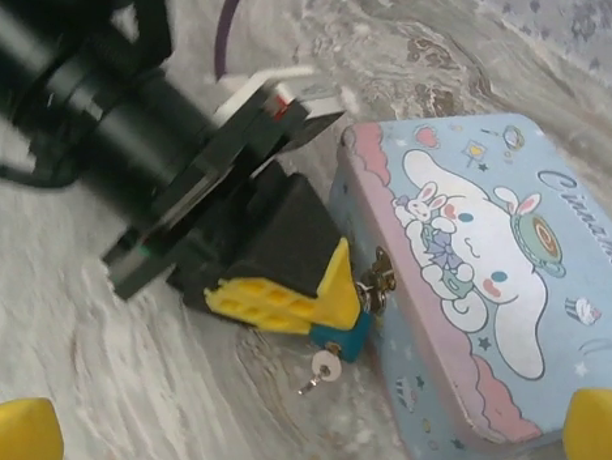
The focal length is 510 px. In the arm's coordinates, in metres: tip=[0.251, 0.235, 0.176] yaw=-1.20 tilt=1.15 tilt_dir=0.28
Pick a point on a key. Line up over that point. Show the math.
Key: at (320, 366)
Spot straight below the gripper: below the image
Gap right in the image ≈ 0.031 m
Gap up in the image ≈ 0.068 m
Image right, in the arm's axes = (cos(yaw), sin(yaw)) = (cos(-1.20), sin(-1.20)) = (0.362, -0.932)
Image up, in the arm's axes = (-sin(yaw), cos(yaw)) = (0.932, 0.362)
Move = gap right × image right + gap up × image up = 0.031 × (0.362, -0.932) + 0.068 × (0.932, 0.362) = (0.075, -0.004) m
Target = tip + move = (0.251, 0.235) + (0.075, -0.004) = (0.326, 0.231) m
Length of the move = √(0.075² + (-0.004)²) = 0.075 m
Lined up already (within 0.02 m)? 0.075 ≥ 0.02, so no
